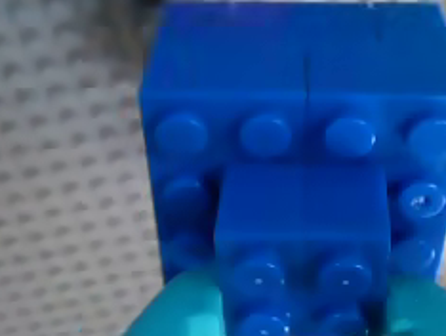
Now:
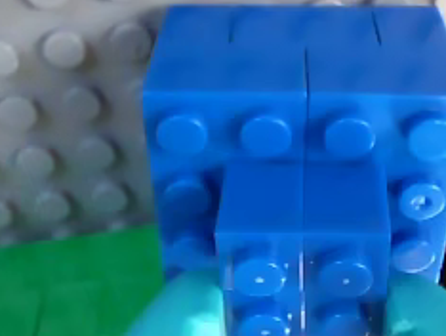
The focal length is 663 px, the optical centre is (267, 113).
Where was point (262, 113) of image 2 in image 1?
moved
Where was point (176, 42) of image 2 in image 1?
on the gripper
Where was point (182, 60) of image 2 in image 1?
on the gripper
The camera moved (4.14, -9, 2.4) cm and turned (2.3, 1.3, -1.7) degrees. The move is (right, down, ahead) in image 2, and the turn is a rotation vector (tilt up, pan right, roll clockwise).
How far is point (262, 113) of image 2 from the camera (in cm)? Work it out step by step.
Same point in image 1: it moved, so can't triangulate
Estimated depth ≈ 6.0 cm
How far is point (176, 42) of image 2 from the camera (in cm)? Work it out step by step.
Same point in image 1: it moves with the camera, so can't triangulate
Estimated depth ≈ 6.6 cm
